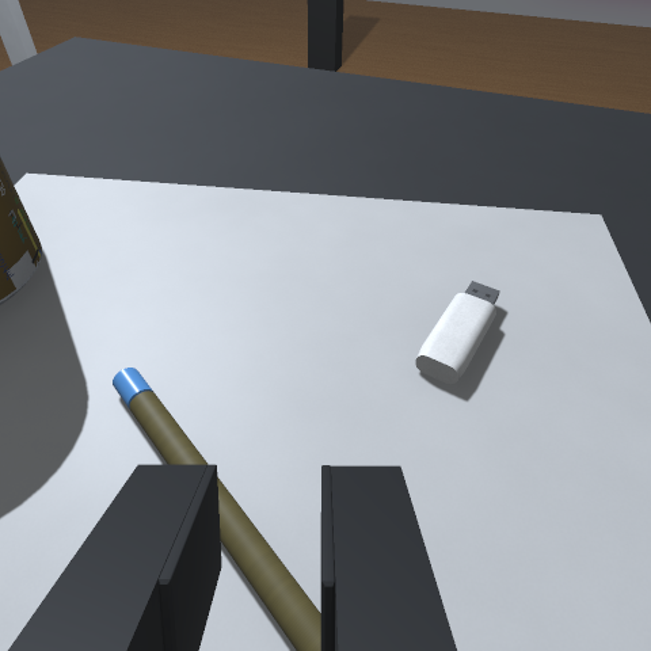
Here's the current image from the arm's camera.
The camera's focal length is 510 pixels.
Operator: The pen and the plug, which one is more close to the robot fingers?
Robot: pen
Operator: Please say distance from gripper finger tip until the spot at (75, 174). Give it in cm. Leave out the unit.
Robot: 25.7
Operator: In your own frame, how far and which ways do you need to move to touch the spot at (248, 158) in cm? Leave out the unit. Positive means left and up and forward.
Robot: [3.3, 8.8, 22.5]
